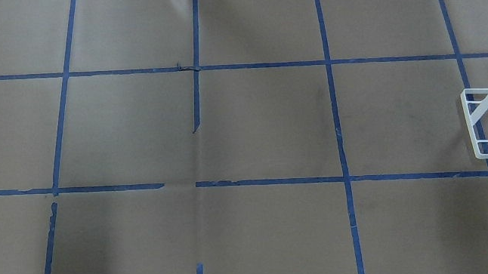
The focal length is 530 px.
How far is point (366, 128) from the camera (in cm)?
90.9
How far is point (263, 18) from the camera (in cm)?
102.4
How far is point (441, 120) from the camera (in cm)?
90.7
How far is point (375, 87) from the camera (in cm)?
94.5
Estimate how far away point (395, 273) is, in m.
0.804
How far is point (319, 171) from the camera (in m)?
0.881
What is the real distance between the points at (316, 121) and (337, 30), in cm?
20.5
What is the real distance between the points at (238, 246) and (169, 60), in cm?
38.5
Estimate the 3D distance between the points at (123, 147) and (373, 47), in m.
0.500
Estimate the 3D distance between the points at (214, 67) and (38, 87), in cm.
33.2
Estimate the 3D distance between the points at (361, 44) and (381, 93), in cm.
11.1
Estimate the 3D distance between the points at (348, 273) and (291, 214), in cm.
12.7
